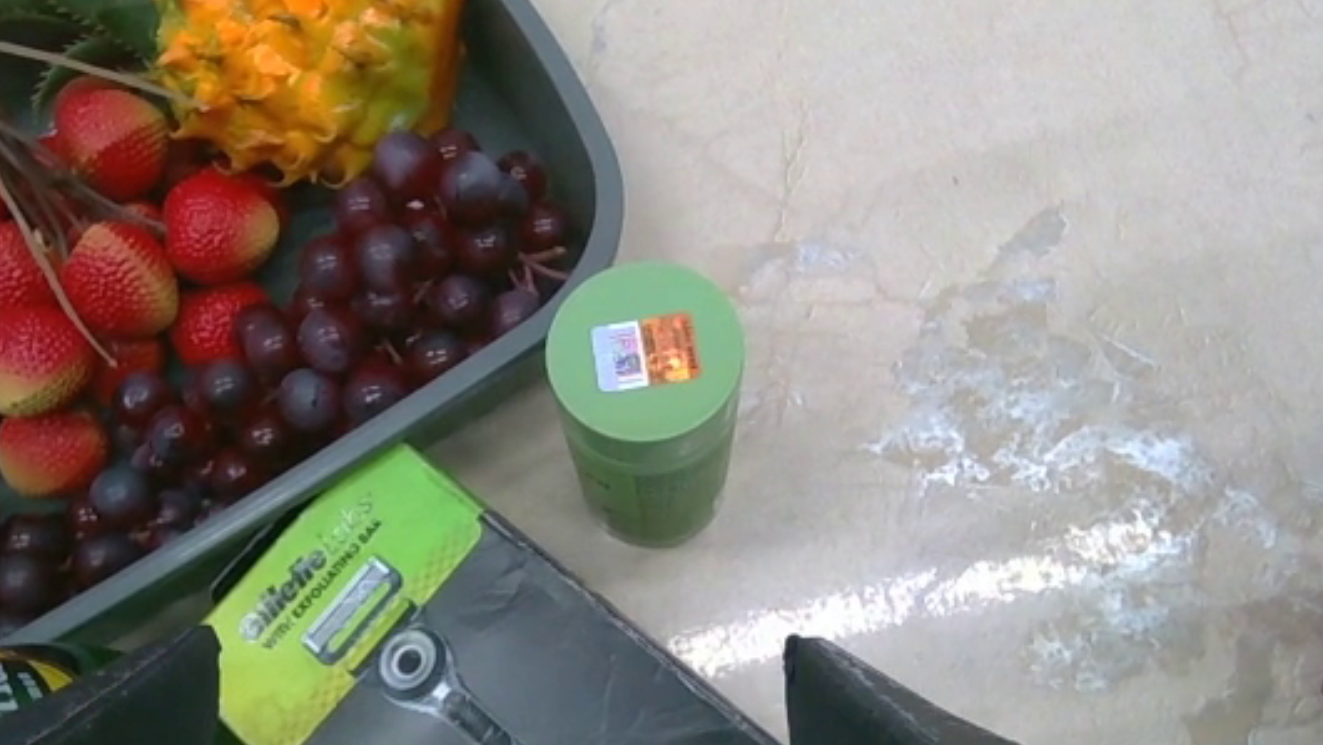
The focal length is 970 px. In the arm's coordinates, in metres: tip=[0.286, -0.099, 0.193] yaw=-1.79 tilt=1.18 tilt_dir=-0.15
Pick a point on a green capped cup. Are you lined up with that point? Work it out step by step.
Green capped cup: at (649, 397)
Going straight down, the gripper lands at: (585, 735)
Offset right in the image ≈ 0.022 m
Offset up in the image ≈ 0.075 m
Image right, in the arm's axes = (cos(yaw), sin(yaw)) = (cos(-1.79), sin(-1.79)) = (-0.217, -0.976)
Image up, in the arm's axes = (-sin(yaw), cos(yaw)) = (0.976, -0.217)
Move = offset right · image right + offset up · image up = 0.022 · (-0.217, -0.976) + 0.075 · (0.976, -0.217) = (0.068, -0.038) m
Goal = tip + move = (0.286, -0.099) + (0.068, -0.038) = (0.354, -0.137) m
Length of the move = √(0.068² + (-0.038)²) = 0.078 m
Lined up (within 0.02 m)? 0.078 ≥ 0.02, so no
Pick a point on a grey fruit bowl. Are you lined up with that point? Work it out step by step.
Grey fruit bowl: at (546, 118)
Going straight down, the gripper lands at: (585, 735)
Offset right in the image ≈ -0.011 m
Offset up in the image ≈ 0.209 m
Image right, in the arm's axes = (cos(yaw), sin(yaw)) = (cos(-1.79), sin(-1.79)) = (-0.217, -0.976)
Image up, in the arm's axes = (-sin(yaw), cos(yaw)) = (0.976, -0.217)
Move = offset right · image right + offset up · image up = -0.011 · (-0.217, -0.976) + 0.209 · (0.976, -0.217) = (0.206, -0.035) m
Goal = tip + move = (0.286, -0.099) + (0.206, -0.035) = (0.492, -0.134) m
Length of the move = √(0.206² + (-0.035)²) = 0.209 m
Lined up (within 0.02 m)? 0.209 ≥ 0.02, so no
